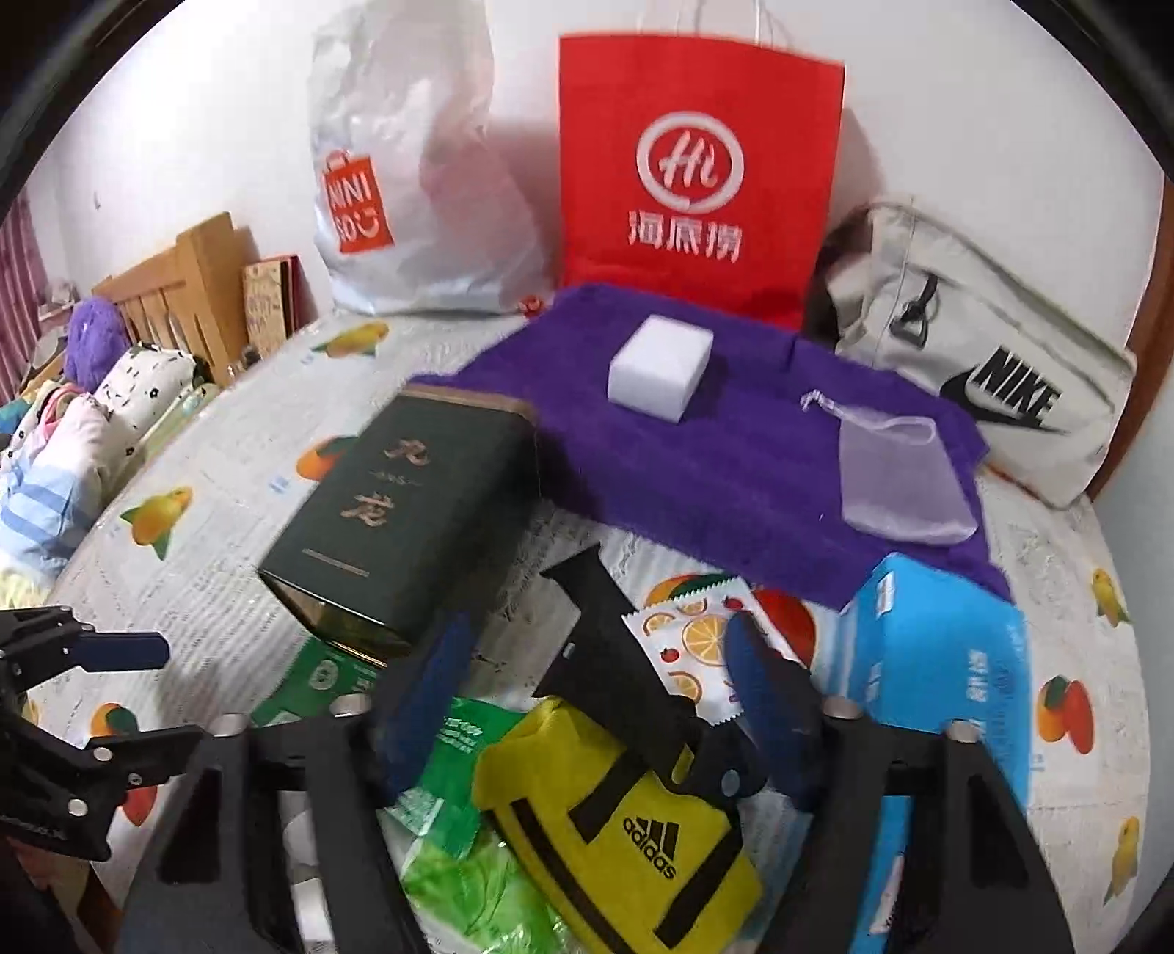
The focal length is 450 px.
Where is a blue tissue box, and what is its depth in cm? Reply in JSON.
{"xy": [947, 675], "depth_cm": 11.5}
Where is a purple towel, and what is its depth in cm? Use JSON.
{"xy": [698, 470], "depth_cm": 21.2}
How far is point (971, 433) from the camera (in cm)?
25.6
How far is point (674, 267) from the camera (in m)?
0.345
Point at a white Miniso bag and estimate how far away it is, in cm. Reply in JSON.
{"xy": [426, 183], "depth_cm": 27.2}
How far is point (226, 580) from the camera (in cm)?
19.3
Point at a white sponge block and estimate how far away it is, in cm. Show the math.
Position in the image: (661, 367)
Opposite edges: (617, 352), (700, 380)
Span in pixels = √((700 - 617)² + (380 - 352)²) = 88 px
Physical span ≈ 5.6 cm
Distance from the camera = focal length × physical span / span in pixels = 450 × 5.6 / 88 = 28.6 cm
